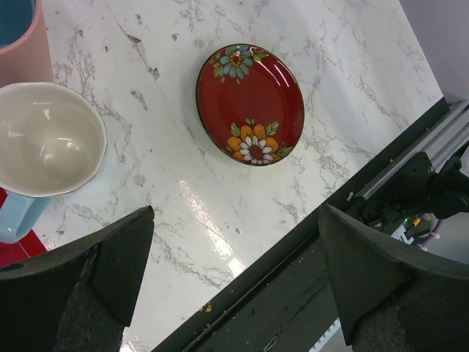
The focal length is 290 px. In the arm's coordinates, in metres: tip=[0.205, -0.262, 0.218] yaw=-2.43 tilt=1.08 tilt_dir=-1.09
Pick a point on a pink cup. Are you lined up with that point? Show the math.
Pink cup: pixel (25, 60)
Spot straight below the gripper: (167, 218)
Gap right in the image ≈ -0.125 m
Gap up in the image ≈ 0.112 m
Image right, in the arm's axes = (cos(yaw), sin(yaw)) = (cos(-2.43), sin(-2.43)) = (-0.757, -0.653)
Image up, in the arm's axes = (-sin(yaw), cos(yaw)) = (0.653, -0.757)
Move = gap right × image right + gap up × image up = -0.125 × (-0.757, -0.653) + 0.112 × (0.653, -0.757) = (0.168, -0.003) m
New position = tip + move = (0.205, -0.262) + (0.168, -0.003) = (0.373, -0.265) m
Distance to move = √(0.168² + (-0.003)²) = 0.168 m
Lined up (within 0.02 m)? 0.168 ≥ 0.02, so no
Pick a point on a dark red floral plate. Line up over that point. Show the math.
Dark red floral plate: pixel (248, 94)
Spot straight below the gripper: (167, 218)
Gap right in the image ≈ 0.095 m
Gap up in the image ≈ 0.160 m
Image right, in the arm's axes = (cos(yaw), sin(yaw)) = (cos(-2.43), sin(-2.43)) = (-0.757, -0.653)
Image up, in the arm's axes = (-sin(yaw), cos(yaw)) = (0.653, -0.757)
Move = gap right × image right + gap up × image up = 0.095 × (-0.757, -0.653) + 0.160 × (0.653, -0.757) = (0.033, -0.183) m
New position = tip + move = (0.205, -0.262) + (0.033, -0.183) = (0.238, -0.445) m
Distance to move = √(0.033² + (-0.183)²) = 0.186 m
Lined up before the move (within 0.02 m)? 0.186 ≥ 0.02, so no
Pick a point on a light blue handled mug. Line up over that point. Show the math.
Light blue handled mug: pixel (53, 133)
Spot straight below the gripper: (167, 218)
Gap right in the image ≈ -0.121 m
Gap up in the image ≈ 0.085 m
Image right, in the arm's axes = (cos(yaw), sin(yaw)) = (cos(-2.43), sin(-2.43)) = (-0.757, -0.653)
Image up, in the arm's axes = (-sin(yaw), cos(yaw)) = (0.653, -0.757)
Move = gap right × image right + gap up × image up = -0.121 × (-0.757, -0.653) + 0.085 × (0.653, -0.757) = (0.147, 0.015) m
New position = tip + move = (0.205, -0.262) + (0.147, 0.015) = (0.352, -0.247) m
Distance to move = √(0.147² + 0.015²) = 0.148 m
Lined up before the move (within 0.02 m)? 0.148 ≥ 0.02, so no
